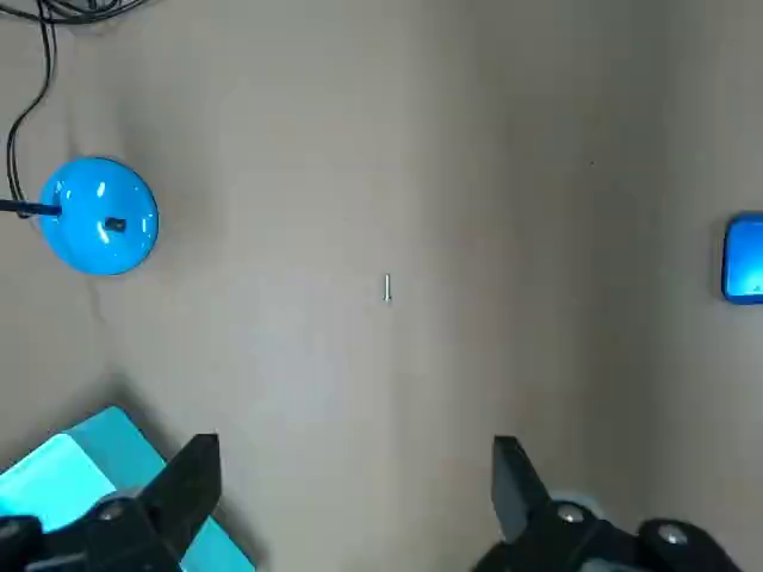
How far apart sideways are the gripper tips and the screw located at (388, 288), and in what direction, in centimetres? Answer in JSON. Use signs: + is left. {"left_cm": -0.7}
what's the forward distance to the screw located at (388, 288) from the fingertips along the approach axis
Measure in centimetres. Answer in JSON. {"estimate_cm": 42.3}
